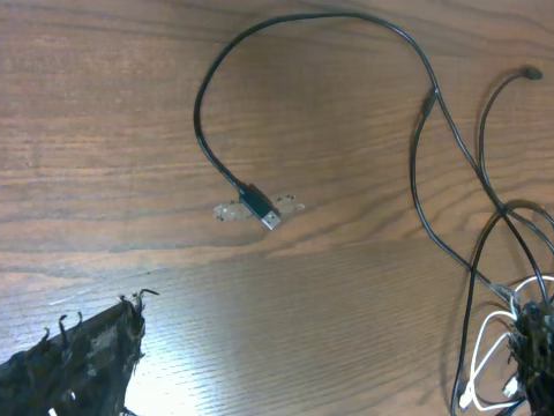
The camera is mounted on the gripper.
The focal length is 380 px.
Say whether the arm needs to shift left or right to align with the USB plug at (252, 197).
left
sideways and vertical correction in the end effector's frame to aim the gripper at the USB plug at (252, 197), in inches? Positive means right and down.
[-2.4, 2.3]
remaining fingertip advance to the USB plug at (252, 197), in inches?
9.2
